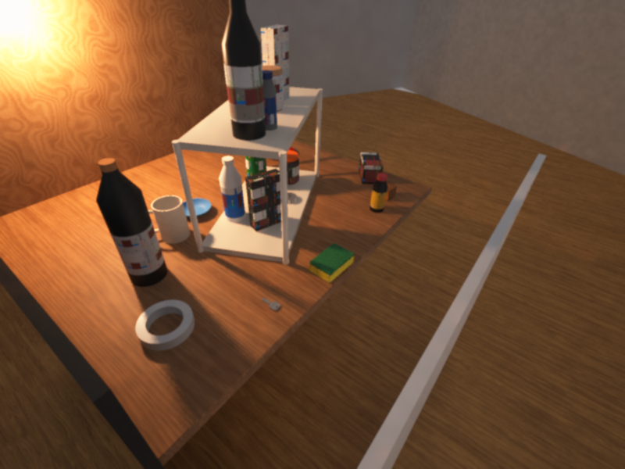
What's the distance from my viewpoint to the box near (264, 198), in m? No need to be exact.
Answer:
approximately 0.9 metres
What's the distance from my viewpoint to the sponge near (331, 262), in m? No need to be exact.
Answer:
approximately 0.9 metres
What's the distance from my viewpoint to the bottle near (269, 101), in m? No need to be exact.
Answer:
approximately 0.8 metres
